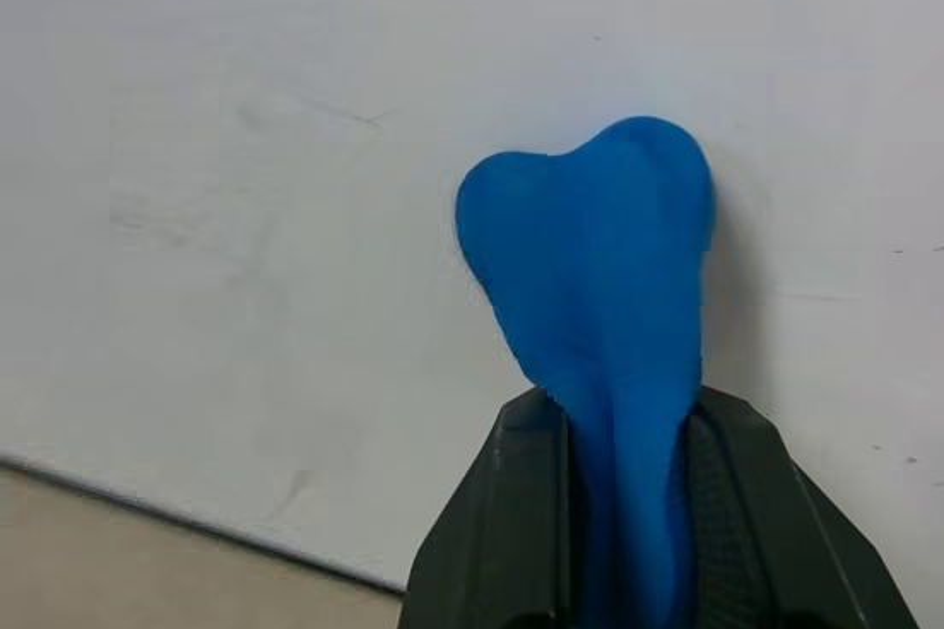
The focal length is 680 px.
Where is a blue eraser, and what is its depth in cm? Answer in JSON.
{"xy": [584, 243], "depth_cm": 9.2}
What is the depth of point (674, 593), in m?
0.079
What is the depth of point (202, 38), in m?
0.108
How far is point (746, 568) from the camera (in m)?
0.064
